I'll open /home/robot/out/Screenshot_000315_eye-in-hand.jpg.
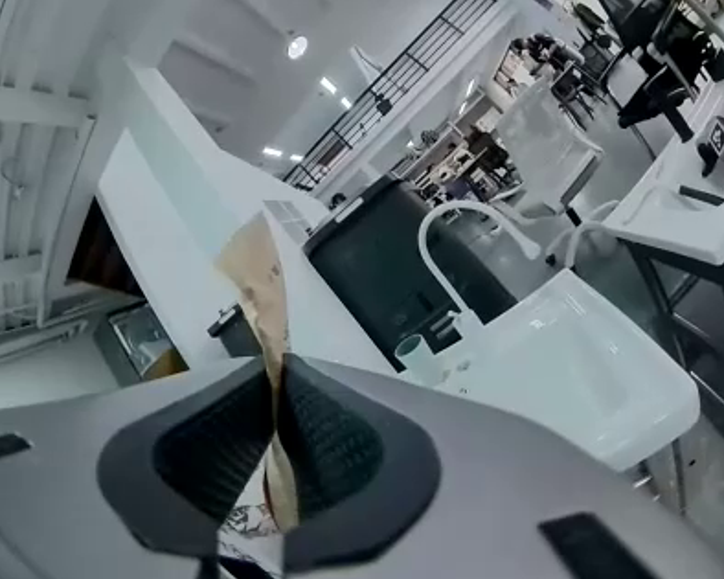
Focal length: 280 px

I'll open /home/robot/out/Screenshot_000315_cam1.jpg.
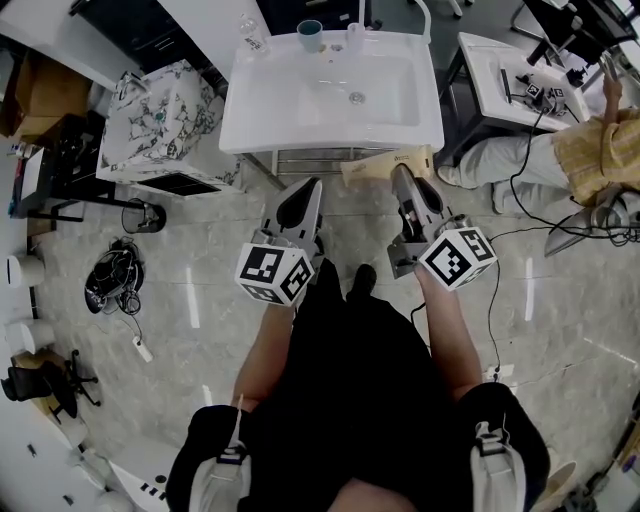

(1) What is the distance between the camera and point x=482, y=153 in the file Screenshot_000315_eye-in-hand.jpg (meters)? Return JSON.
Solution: {"answer_m": 4.53}
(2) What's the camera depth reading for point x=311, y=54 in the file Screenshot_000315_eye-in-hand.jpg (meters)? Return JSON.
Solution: {"answer_m": 4.54}
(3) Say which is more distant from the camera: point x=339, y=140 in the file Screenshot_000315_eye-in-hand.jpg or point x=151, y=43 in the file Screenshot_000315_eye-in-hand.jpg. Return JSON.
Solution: {"answer": "point x=339, y=140 in the file Screenshot_000315_eye-in-hand.jpg"}
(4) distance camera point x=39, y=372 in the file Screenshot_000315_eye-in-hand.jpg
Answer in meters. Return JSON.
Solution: {"answer_m": 2.00}
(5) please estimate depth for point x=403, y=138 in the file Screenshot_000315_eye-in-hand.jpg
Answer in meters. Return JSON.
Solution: {"answer_m": 5.72}
